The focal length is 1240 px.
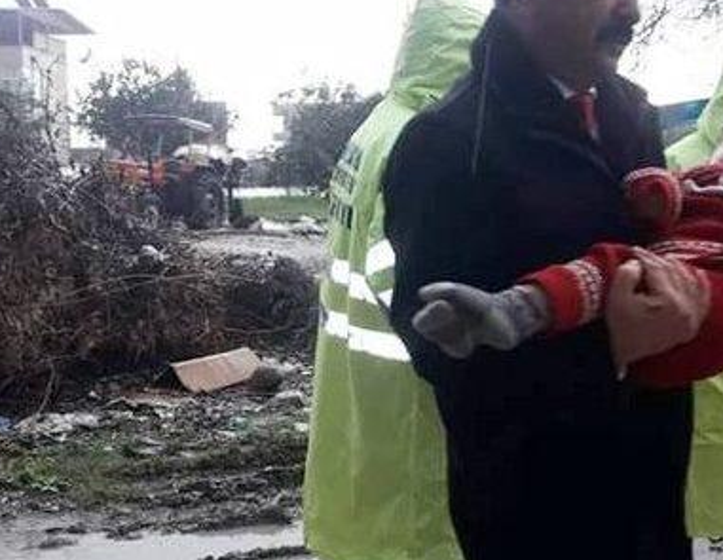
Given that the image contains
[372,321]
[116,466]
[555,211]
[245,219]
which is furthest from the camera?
[245,219]

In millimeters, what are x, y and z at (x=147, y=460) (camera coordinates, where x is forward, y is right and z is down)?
(5877, -1009, 850)

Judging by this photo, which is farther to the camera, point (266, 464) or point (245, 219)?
point (245, 219)

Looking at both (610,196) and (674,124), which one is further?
(674,124)

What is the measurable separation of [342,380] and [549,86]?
132 cm

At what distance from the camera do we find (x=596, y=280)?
167 centimetres

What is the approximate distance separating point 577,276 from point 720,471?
1.84 meters

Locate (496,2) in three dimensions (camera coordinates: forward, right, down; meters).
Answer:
(2.01, 0.22, -0.44)

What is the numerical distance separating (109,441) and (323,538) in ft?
11.4

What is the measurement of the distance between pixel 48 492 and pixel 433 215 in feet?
13.0

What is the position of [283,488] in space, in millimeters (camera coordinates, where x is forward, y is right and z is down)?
(5462, -343, 920)

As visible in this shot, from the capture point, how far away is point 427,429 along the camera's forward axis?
2.81m

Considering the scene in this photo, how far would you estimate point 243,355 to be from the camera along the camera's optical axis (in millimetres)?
7815

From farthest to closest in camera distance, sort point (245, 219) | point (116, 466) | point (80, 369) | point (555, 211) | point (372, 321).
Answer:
point (245, 219) > point (80, 369) > point (116, 466) > point (372, 321) > point (555, 211)

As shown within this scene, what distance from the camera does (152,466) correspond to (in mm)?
5768

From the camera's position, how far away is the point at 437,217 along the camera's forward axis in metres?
1.87

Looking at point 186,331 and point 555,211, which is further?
point 186,331

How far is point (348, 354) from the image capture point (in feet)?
9.88

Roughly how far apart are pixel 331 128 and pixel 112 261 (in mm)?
20449

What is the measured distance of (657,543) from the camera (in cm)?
189

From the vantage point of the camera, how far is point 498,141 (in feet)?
6.10

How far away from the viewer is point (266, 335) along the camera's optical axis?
347 inches

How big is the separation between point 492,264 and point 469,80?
334 mm
